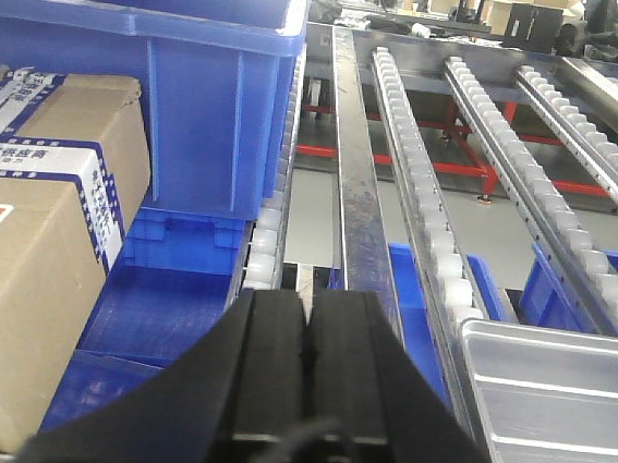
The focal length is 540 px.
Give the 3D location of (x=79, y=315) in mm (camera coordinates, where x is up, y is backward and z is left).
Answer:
(-48, -312, 133)

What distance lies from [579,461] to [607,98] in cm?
73.3

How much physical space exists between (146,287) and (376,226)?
653mm

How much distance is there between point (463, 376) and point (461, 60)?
81.9 centimetres

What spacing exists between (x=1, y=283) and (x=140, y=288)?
2.666 feet

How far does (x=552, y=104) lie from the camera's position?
912mm

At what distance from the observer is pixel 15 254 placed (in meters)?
0.24

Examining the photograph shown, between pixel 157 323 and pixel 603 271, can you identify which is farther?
pixel 157 323

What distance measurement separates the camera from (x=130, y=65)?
1.210 ft

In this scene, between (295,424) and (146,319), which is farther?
(146,319)

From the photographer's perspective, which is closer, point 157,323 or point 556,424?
point 556,424

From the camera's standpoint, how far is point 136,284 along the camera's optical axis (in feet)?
3.35

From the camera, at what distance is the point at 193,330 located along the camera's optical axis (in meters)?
0.97

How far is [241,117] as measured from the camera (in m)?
0.40

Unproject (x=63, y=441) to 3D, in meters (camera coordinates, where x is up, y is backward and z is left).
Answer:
(-0.024, -0.061, 0.027)

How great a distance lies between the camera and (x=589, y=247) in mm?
526

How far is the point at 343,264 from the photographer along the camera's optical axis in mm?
427

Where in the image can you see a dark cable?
(287, 443)
